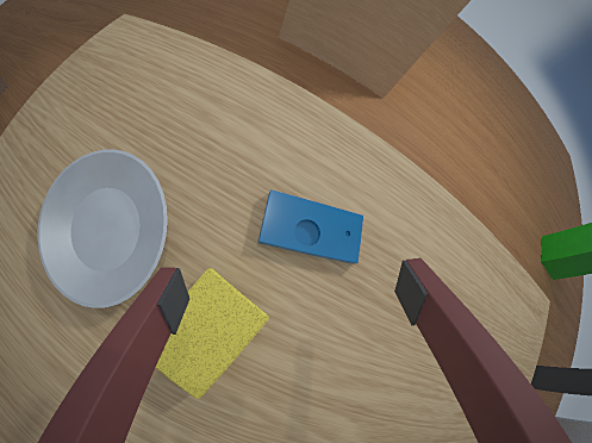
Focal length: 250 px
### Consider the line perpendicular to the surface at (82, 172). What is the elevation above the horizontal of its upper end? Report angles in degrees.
53

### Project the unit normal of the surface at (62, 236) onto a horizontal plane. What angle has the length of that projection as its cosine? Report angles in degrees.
59

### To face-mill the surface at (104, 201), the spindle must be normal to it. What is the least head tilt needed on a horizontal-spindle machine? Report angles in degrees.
90

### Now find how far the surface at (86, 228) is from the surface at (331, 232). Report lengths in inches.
9

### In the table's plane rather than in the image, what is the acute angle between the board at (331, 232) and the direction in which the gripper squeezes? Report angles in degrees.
13

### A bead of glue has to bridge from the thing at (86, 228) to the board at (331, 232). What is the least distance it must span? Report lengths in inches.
3

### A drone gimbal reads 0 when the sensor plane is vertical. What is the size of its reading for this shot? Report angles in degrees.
70

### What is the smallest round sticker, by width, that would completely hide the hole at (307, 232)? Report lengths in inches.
1

